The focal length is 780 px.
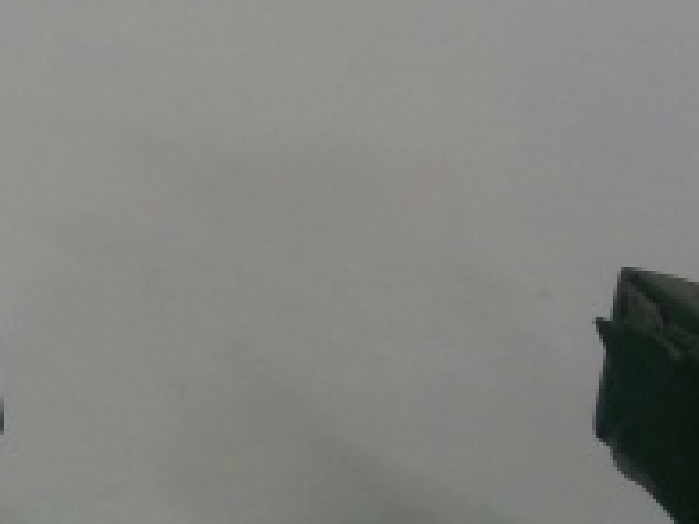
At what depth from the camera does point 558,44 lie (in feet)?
0.679

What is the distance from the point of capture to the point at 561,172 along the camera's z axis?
0.181 meters

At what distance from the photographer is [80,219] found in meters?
0.158

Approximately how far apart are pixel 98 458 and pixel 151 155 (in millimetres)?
71

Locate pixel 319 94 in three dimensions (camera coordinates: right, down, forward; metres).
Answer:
(-0.008, -0.040, 0.187)

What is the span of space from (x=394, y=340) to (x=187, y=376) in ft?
0.131

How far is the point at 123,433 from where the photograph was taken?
134mm

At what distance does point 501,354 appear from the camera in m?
0.153

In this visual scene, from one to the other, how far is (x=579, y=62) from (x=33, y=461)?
159mm

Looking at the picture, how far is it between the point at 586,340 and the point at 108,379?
0.091 m

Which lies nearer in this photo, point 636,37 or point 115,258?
point 115,258

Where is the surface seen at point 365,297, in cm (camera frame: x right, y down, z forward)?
(0.3, 0.7, 15.6)

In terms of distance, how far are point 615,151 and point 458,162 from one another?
3.7 centimetres

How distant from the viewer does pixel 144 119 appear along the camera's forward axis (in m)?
0.177

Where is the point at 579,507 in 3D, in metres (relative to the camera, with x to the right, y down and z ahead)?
(0.038, 0.042, 0.138)

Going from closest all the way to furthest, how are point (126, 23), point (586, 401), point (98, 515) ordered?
point (98, 515), point (586, 401), point (126, 23)

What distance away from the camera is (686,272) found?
170 mm

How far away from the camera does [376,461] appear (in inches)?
5.40

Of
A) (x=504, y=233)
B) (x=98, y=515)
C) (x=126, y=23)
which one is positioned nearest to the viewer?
(x=98, y=515)

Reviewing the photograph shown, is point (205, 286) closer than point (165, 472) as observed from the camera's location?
No

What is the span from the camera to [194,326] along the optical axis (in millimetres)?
148

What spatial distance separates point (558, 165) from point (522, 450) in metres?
0.070

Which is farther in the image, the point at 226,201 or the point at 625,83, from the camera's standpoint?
the point at 625,83
